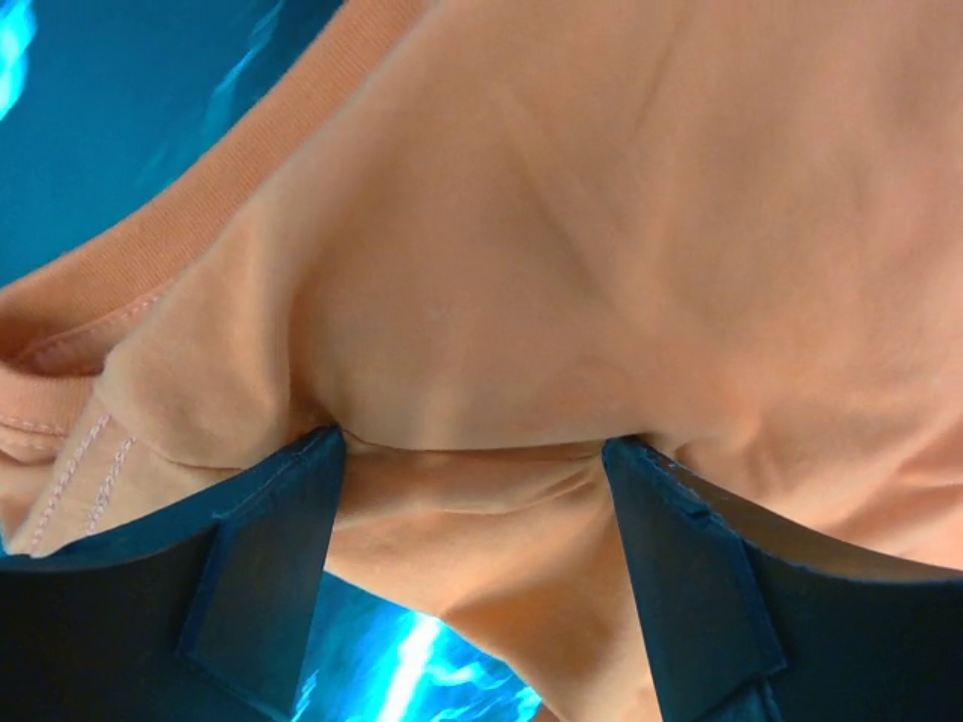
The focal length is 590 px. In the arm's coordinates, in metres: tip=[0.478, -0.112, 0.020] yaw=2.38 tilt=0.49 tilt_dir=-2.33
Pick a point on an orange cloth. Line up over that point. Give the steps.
Orange cloth: pixel (509, 233)
Spot straight below the gripper: (476, 442)
Gap right in the image ≈ 0.006 m
Gap up in the image ≈ 0.053 m
Image right, in the arm's axes = (cos(yaw), sin(yaw)) = (cos(2.38), sin(2.38)) = (-0.724, 0.690)
Image up, in the arm's axes = (-sin(yaw), cos(yaw)) = (-0.690, -0.724)
Move = gap right × image right + gap up × image up = 0.006 × (-0.724, 0.690) + 0.053 × (-0.690, -0.724) = (-0.041, -0.034) m
Target = tip + move = (0.478, -0.112) + (-0.041, -0.034) = (0.437, -0.146) m
Length of the move = √((-0.041)² + (-0.034)²) = 0.053 m
Lined up before moving (within 0.02 m)? 0.053 ≥ 0.02, so no
